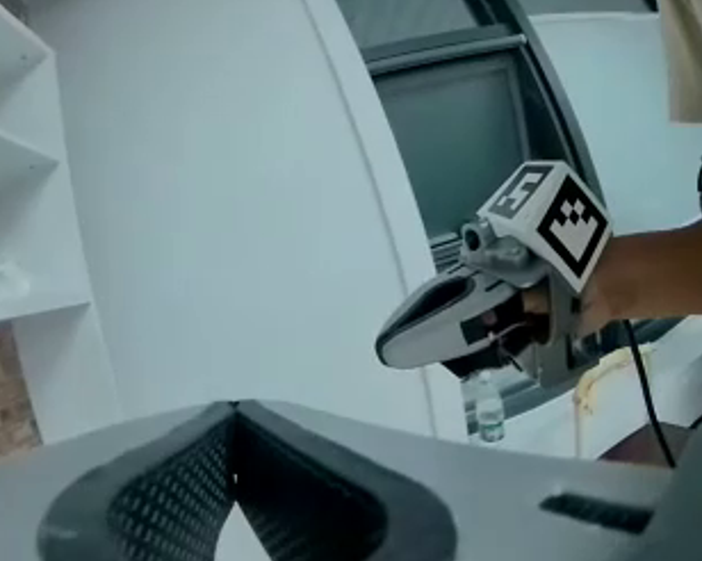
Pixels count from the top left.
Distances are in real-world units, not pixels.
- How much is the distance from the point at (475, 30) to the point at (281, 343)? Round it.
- ~149 centimetres.
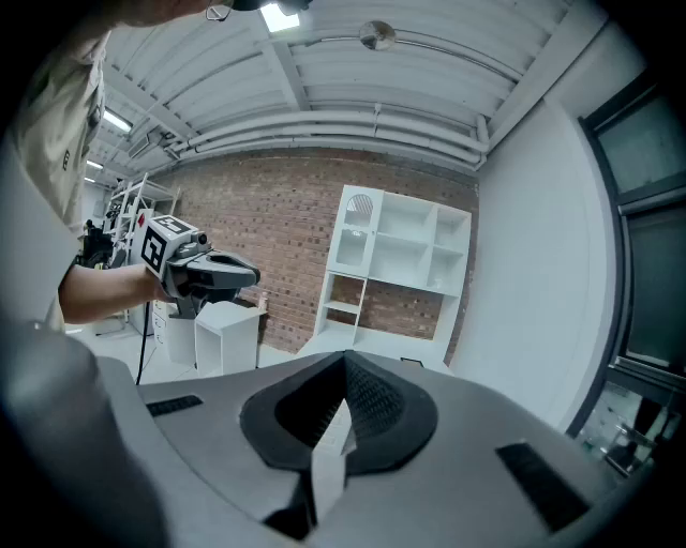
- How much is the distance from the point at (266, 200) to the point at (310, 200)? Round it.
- ~50 centimetres.
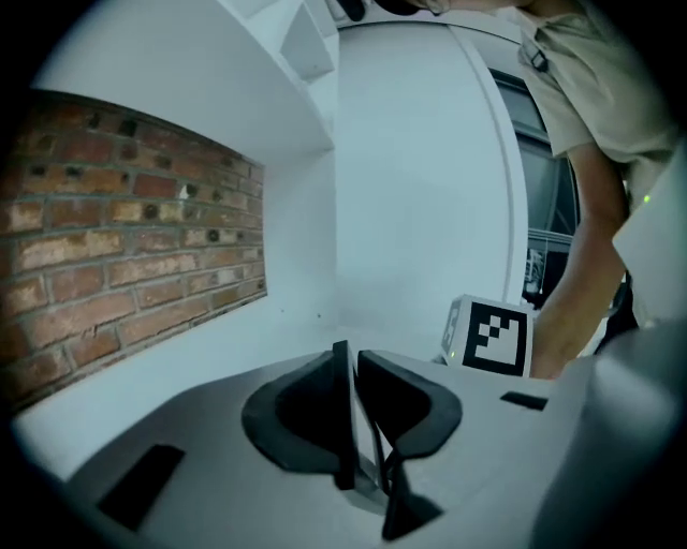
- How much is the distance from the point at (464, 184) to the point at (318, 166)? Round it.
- ~47 centimetres.
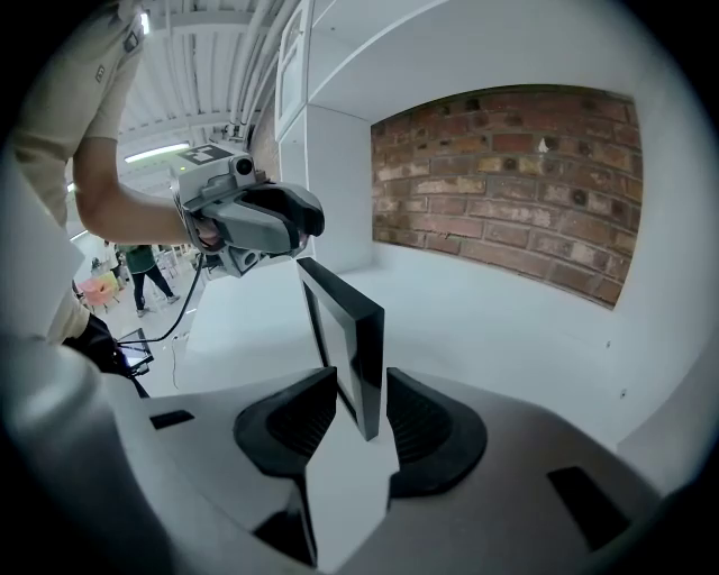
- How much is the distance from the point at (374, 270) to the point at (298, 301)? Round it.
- ~26 centimetres.
